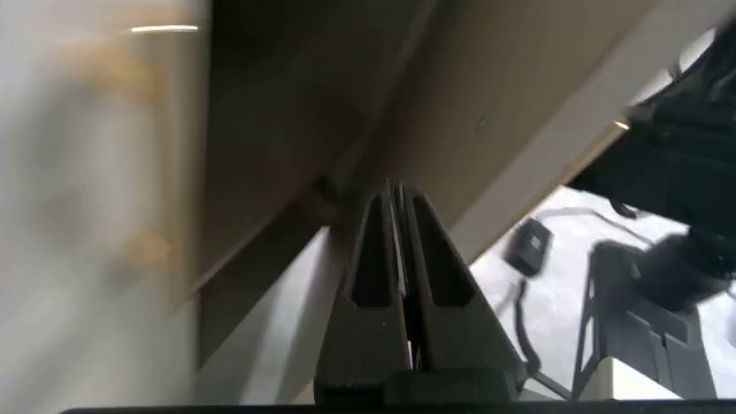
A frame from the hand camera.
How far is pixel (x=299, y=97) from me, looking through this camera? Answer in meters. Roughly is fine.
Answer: Close to 0.60 m.
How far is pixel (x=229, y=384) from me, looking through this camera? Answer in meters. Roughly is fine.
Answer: Close to 0.68 m.
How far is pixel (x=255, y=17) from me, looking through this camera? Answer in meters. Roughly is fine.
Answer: Close to 0.62 m.
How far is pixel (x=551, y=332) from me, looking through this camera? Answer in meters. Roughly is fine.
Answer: Close to 1.08 m.
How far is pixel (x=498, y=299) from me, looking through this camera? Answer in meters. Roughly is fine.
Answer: Close to 1.07 m.
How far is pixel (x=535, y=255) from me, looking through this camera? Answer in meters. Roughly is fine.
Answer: Close to 1.22 m.
